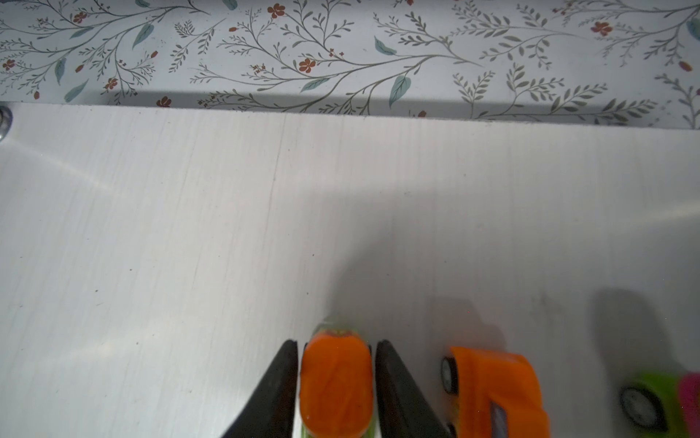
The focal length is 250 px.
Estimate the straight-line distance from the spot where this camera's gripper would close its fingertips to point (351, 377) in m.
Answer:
0.01

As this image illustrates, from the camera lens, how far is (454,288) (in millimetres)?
117

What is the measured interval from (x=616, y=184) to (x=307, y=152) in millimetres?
157

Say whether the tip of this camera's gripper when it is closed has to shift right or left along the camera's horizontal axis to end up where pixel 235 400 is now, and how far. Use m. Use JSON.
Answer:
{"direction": "left", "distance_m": 0.047}

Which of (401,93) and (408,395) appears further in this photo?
(401,93)

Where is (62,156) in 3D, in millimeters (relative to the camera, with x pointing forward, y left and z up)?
(160, 180, 35)

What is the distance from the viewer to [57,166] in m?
0.16

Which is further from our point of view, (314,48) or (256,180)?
(314,48)

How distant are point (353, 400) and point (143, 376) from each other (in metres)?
0.11

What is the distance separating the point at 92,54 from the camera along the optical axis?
0.885ft

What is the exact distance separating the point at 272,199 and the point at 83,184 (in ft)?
0.41

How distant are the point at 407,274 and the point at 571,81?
22.2 centimetres

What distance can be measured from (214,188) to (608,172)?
0.680ft

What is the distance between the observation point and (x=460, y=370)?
95mm

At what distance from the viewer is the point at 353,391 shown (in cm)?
8.0

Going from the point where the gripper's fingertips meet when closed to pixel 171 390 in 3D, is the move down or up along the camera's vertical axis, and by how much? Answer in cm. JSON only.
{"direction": "down", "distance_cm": 3.0}

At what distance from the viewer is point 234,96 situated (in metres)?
0.24

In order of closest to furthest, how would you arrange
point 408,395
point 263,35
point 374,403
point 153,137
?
point 408,395 < point 374,403 < point 153,137 < point 263,35

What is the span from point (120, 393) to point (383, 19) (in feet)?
1.06

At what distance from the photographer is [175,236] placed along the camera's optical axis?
13.9cm

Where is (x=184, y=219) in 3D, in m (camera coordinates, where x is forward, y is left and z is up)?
(0.140, 0.087, -0.003)

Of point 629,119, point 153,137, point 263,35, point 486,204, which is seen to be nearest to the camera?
point 486,204

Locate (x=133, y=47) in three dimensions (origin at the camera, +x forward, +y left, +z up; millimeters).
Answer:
(265, 221, 168)

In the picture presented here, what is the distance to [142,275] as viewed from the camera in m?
0.14

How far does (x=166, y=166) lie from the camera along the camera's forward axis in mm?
150

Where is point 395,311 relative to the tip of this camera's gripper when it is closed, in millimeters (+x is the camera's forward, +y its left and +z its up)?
(23, -28, 7)

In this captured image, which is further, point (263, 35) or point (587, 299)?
point (263, 35)
